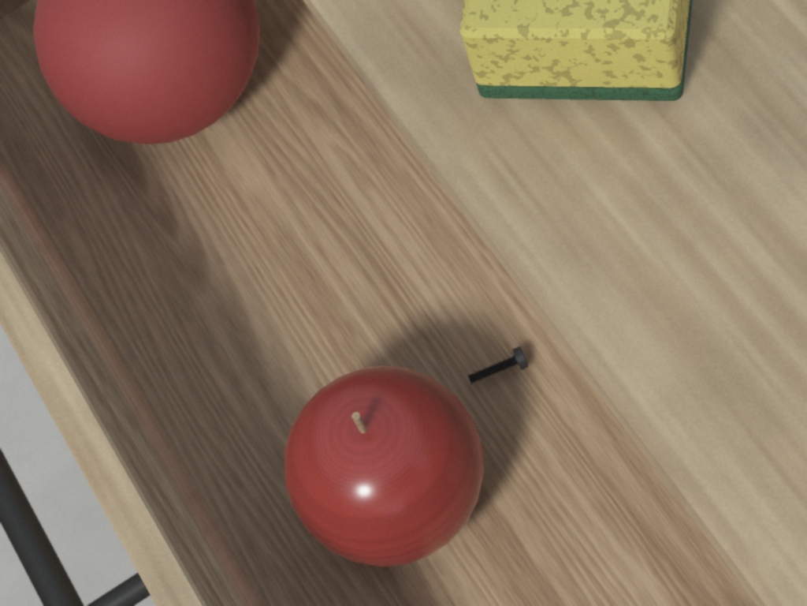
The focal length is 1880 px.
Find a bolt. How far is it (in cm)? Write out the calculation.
Pixel: (501, 366)
Edge pixels: (470, 379), (524, 356)
Apparent span = sqrt((524 - 470)^2 + (379 - 356)^2) = 59 px
Actual span: about 2.0 cm
Depth = focal length * actual span / apparent span = 1880 * 2.0 / 59 = 63.7 cm
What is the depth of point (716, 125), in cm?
54.0
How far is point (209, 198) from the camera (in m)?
0.686
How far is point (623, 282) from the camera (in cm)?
52.3
